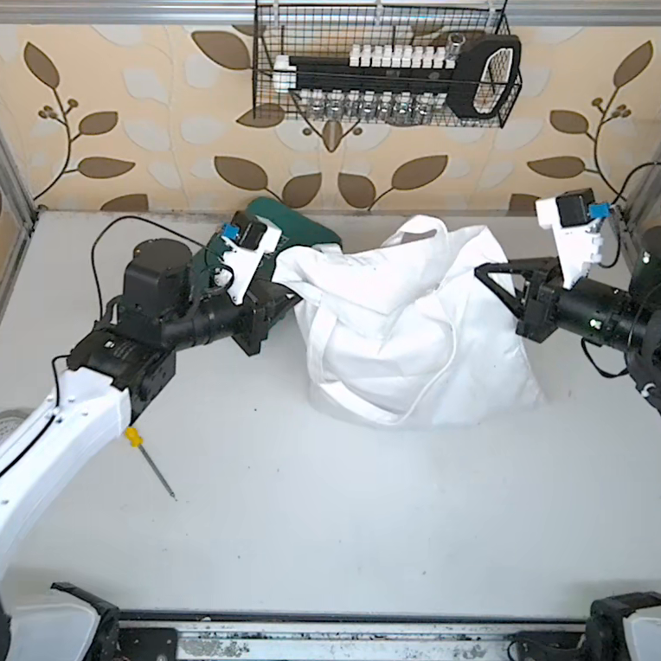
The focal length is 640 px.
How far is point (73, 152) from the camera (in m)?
1.156
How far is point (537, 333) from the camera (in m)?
0.627
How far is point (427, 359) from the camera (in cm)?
75.7
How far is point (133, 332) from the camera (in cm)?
62.0
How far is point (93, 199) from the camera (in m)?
1.216
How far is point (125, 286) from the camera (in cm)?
59.7
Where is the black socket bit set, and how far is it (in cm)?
(478, 77), 85.2 cm
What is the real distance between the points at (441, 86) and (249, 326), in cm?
43.9
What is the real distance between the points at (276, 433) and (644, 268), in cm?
55.0
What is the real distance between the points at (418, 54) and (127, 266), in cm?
48.4
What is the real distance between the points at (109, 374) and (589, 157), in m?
0.982
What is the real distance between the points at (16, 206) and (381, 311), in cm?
79.9
